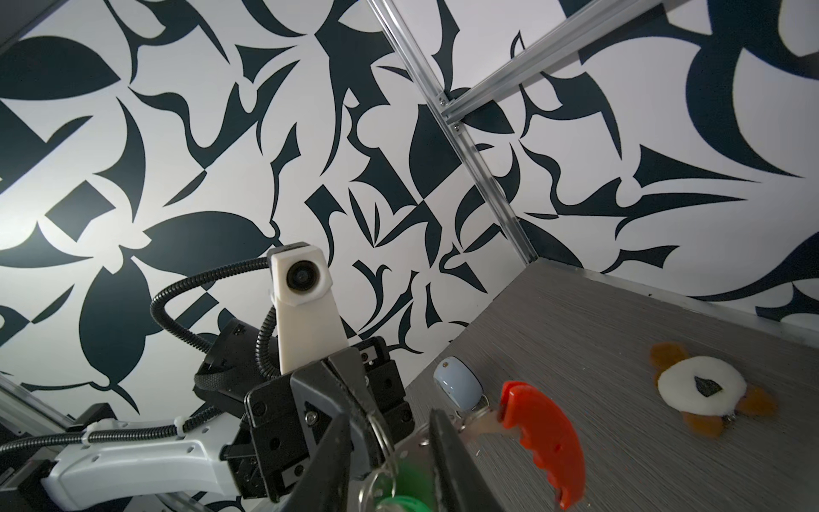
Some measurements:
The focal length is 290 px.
Query: How far in the gripper's pointing direction does the brown-and-white plush toy at pixel (698, 382) lie beyond the fingertips (inches)?
Result: 6.7 inches
Query: Give me the side offset to the brown-and-white plush toy at pixel (698, 382), measured from the fingertips. In inches, please.
Result: right: 14.1 inches
